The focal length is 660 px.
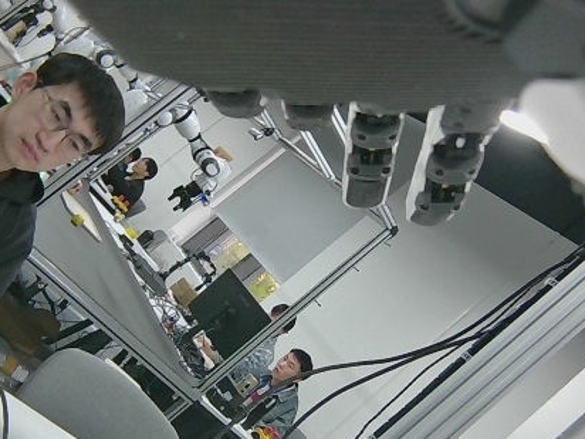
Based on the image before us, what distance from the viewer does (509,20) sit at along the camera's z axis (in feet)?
0.27

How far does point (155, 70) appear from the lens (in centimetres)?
10.1

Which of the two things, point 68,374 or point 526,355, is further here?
point 68,374

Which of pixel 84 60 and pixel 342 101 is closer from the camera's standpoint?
pixel 342 101

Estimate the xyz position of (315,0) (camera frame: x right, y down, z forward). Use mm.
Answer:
(3, -27, 83)

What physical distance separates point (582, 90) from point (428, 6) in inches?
0.89

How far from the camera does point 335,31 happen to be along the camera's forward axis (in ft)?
0.29

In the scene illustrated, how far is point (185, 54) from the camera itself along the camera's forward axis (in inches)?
3.82

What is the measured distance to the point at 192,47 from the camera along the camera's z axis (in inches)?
3.74

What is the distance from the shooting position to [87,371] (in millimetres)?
1466

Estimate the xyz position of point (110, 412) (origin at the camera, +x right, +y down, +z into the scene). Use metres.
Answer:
(-0.425, 0.450, 1.518)

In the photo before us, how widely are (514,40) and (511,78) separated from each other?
1.3 cm

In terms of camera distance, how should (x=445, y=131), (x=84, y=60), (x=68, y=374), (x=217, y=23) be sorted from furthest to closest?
(x=68, y=374) > (x=84, y=60) > (x=445, y=131) > (x=217, y=23)

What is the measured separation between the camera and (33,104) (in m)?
1.21

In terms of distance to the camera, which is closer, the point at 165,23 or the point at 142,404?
the point at 165,23

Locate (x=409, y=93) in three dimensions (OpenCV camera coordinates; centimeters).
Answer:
(1.8, -1.9, 10.0)

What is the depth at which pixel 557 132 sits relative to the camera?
0.297 ft

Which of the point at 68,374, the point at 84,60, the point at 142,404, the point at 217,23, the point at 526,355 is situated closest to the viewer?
the point at 217,23

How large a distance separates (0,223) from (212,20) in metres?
1.35

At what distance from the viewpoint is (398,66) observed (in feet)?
0.31

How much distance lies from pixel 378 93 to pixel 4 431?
125.1 centimetres

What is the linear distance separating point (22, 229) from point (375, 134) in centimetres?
129.2
